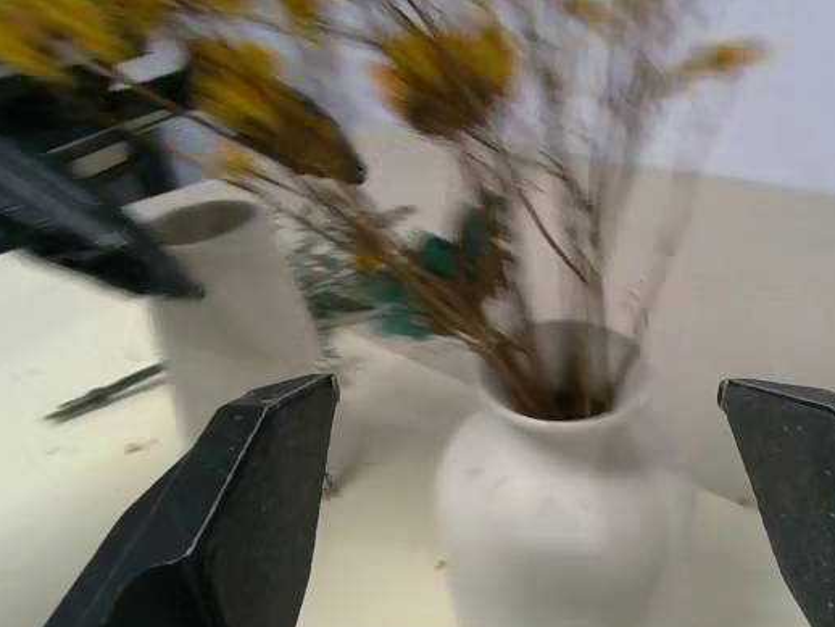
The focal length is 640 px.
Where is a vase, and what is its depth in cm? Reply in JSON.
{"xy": [561, 518], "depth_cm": 18.0}
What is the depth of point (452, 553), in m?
0.20
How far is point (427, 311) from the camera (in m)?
0.18
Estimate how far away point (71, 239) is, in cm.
14.2
